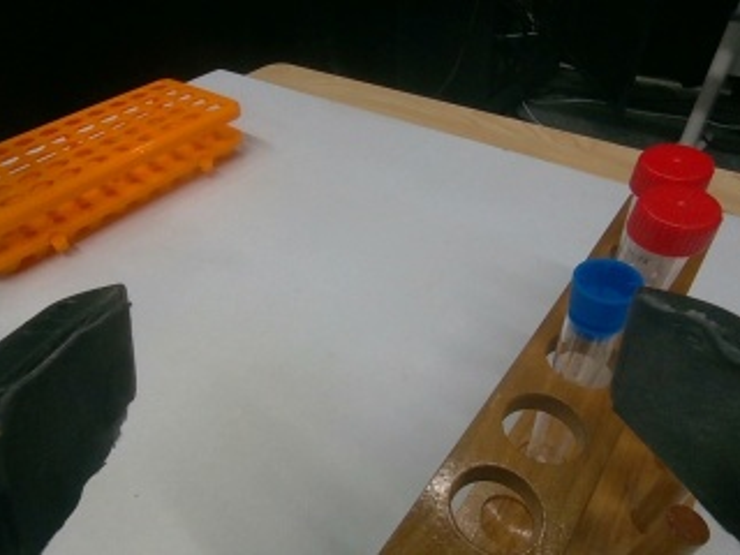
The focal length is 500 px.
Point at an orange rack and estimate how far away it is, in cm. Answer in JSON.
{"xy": [56, 179], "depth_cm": 36.6}
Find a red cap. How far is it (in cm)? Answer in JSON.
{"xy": [676, 213], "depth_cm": 13.8}
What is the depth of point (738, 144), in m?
1.51
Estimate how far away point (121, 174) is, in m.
0.38
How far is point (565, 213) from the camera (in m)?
0.35
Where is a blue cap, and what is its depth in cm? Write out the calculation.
Location: (609, 283)
Opposite edges: (583, 331), (616, 260)
Apparent size = √((616 - 583)² + (331 - 260)²) = 78 px
Actual size ≈ 2.1 cm
Distance from the camera = focal length · actual size / apparent size = 500 · 2.1 / 78 = 13.5 cm
